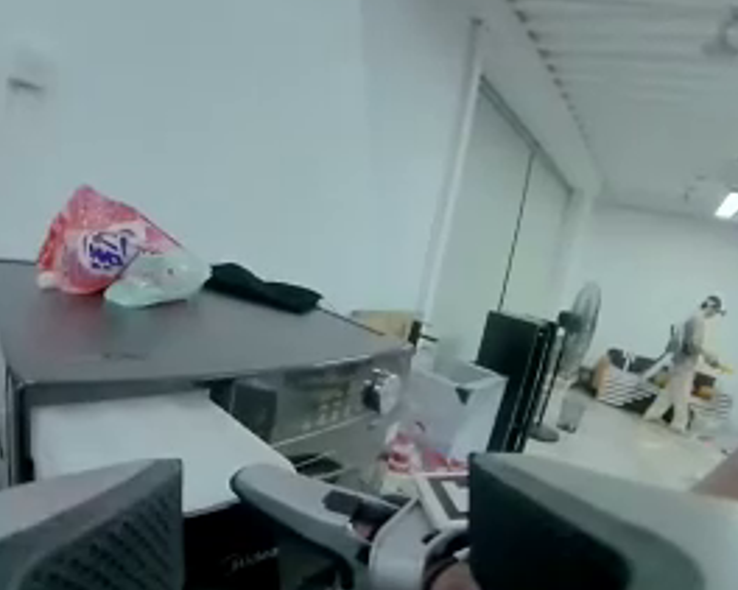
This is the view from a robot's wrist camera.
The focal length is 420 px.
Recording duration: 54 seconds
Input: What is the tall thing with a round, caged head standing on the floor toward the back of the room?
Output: It is a standing electric fan.
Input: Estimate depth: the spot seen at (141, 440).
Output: Roughly 0.32 m.
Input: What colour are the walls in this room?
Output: The walls are white.
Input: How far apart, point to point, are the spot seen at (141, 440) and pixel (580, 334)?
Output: Around 3.99 m.
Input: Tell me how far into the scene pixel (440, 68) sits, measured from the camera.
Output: 2.05 m or so.
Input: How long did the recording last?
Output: 54 seconds
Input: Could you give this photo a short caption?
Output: Gripper's view of a cluttered white room
